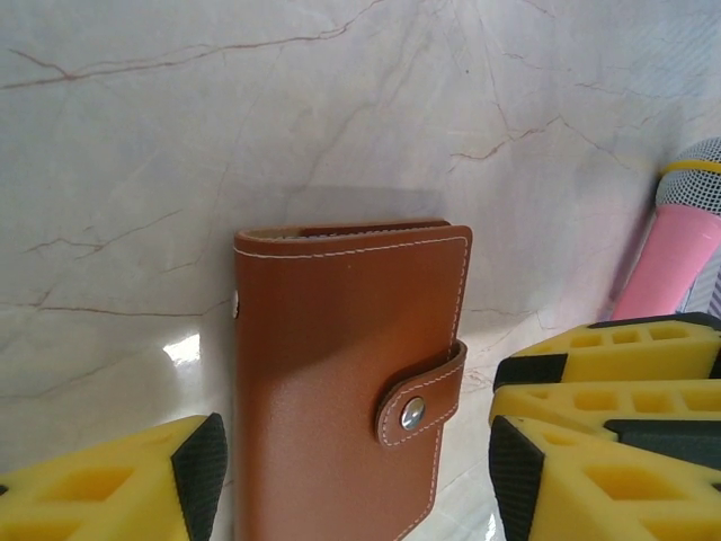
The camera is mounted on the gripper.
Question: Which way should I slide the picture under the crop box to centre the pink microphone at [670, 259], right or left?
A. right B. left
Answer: B.

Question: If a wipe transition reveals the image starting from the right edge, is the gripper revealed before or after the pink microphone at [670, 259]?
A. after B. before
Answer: A.

